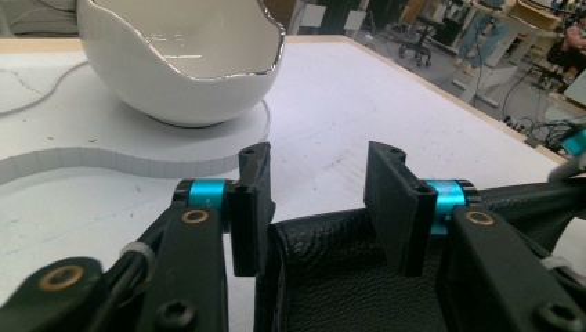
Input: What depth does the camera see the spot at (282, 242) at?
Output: About 0.089 m.
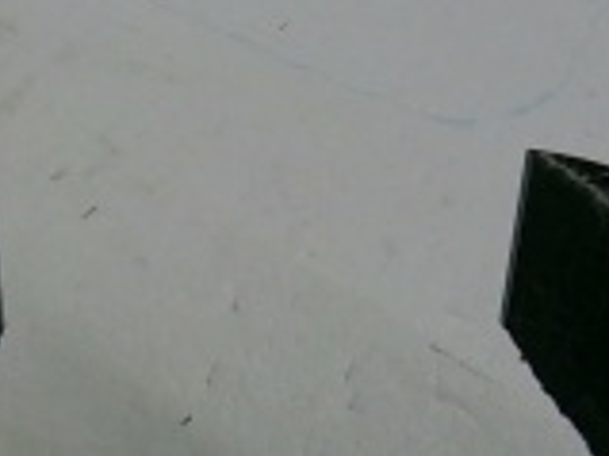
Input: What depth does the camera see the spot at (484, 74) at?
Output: About 0.238 m.
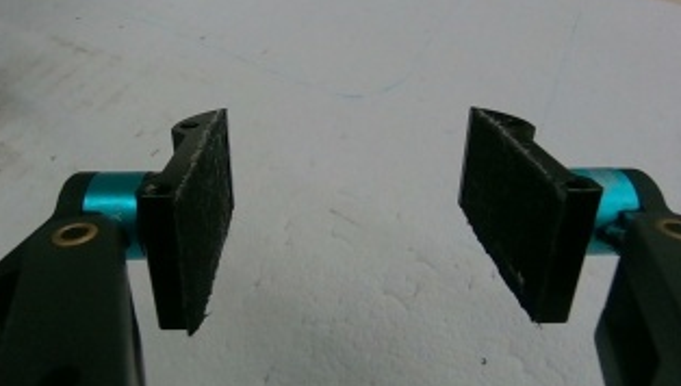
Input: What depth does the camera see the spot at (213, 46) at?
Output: About 0.253 m.
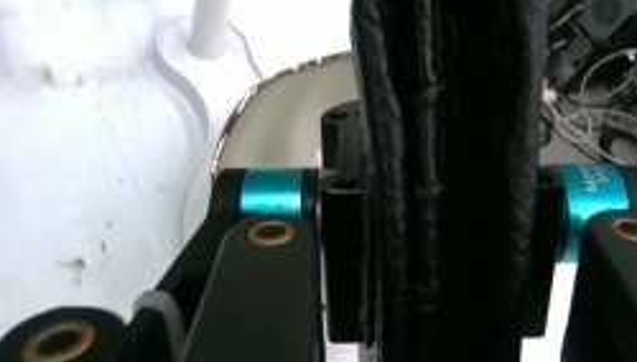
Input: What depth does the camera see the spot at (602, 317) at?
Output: About 0.068 m.
